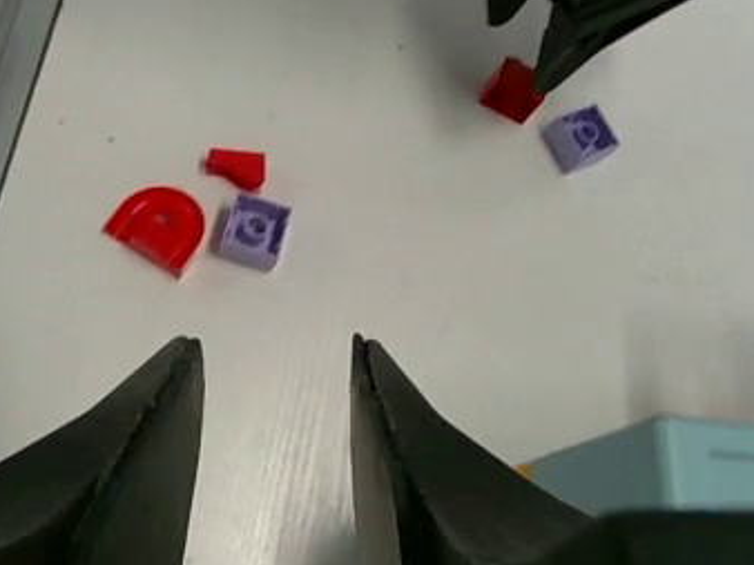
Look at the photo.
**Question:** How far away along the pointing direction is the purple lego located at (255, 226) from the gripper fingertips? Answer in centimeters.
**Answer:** 23.5

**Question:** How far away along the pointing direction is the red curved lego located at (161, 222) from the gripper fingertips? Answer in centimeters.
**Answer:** 22.8

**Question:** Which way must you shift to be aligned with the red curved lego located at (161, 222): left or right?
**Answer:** left

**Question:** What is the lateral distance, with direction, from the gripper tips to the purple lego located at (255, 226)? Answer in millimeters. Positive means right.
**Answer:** -27

